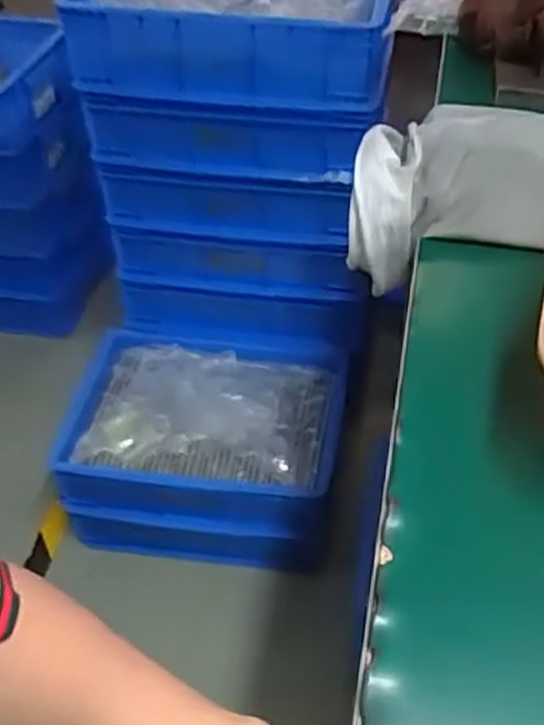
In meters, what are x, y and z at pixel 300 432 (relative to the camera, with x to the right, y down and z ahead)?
(0.043, 0.104, 1.145)

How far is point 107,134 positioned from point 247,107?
0.651 ft

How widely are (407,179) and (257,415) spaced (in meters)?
0.634

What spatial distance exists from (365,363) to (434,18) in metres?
0.573

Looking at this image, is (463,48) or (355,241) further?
(463,48)

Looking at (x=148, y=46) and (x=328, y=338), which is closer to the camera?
(x=148, y=46)

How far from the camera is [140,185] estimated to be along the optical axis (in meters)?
1.139

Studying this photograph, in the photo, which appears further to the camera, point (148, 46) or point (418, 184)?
point (148, 46)

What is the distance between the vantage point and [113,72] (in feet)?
3.419

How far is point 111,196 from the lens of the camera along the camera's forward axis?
1.155 metres

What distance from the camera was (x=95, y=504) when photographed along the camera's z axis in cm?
117.6

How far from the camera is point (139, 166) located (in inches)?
44.01

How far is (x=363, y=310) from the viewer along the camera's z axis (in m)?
1.224

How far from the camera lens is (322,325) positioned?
126.7 cm

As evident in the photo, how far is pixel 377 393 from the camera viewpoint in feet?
4.217

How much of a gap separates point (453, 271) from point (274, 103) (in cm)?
53.3

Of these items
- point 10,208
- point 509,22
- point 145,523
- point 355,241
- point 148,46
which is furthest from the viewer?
point 10,208

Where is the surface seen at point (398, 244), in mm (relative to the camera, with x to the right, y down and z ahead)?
(96, -88, 590)

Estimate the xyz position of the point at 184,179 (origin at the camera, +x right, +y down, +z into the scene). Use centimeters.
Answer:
(-12.0, -25.5, 112.5)

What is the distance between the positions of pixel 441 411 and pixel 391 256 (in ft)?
0.477

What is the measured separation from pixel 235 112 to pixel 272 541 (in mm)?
611

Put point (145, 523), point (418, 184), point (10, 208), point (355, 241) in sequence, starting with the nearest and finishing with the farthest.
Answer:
point (418, 184)
point (355, 241)
point (145, 523)
point (10, 208)

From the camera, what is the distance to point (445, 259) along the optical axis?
582 millimetres
